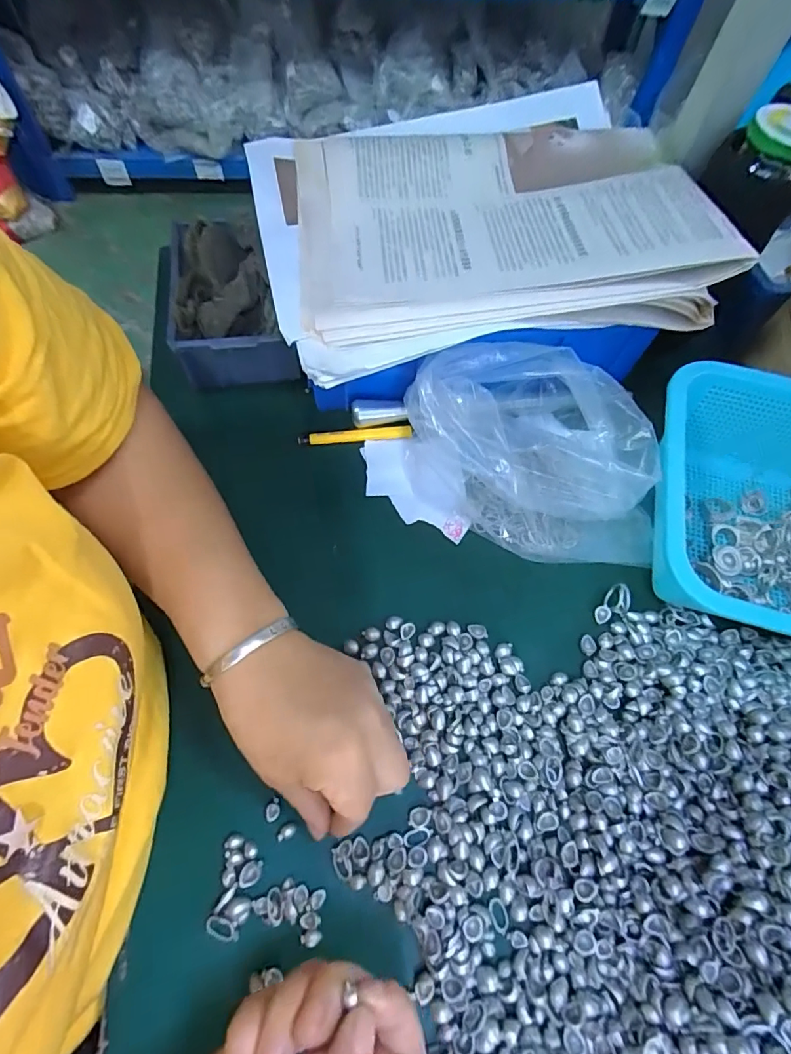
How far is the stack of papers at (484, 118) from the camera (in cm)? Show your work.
Edge pixels: (301, 370), (716, 302)
Physical span ~ 29.7 cm
Span in pixels = sqrt((716 - 301)**2 + (370 - 302)**2) = 421 px
Focal length ~ 480 px
Distance = focal length * physical span / span in pixels = 480 * 29.7 / 421 = 33.9 cm
